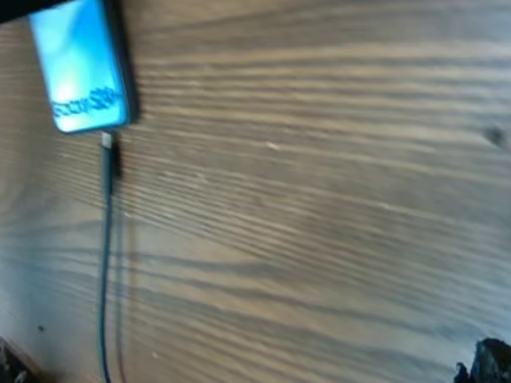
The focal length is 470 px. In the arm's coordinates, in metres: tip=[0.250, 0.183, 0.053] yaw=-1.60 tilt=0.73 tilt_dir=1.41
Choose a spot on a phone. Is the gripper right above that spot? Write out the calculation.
Phone: pixel (75, 28)
Spot straight below the gripper: (394, 250)
Offset right in the picture ~ -0.155 m
Offset up in the picture ~ 0.064 m
Picture right, in the arm's axes = (cos(yaw), sin(yaw)) = (cos(-1.60), sin(-1.60)) = (-0.029, -1.000)
Picture up, in the arm's axes = (-sin(yaw), cos(yaw)) = (1.000, -0.029)
Move = offset right * picture right + offset up * picture up = -0.155 * (-0.029, -1.000) + 0.064 * (1.000, -0.029) = (0.068, 0.153) m
Goal = tip + move = (0.250, 0.183) + (0.068, 0.153) = (0.318, 0.336) m
Length of the move = sqrt(0.068**2 + 0.153**2) = 0.167 m
Lined up (within 0.02 m)? 0.167 >= 0.02, so no
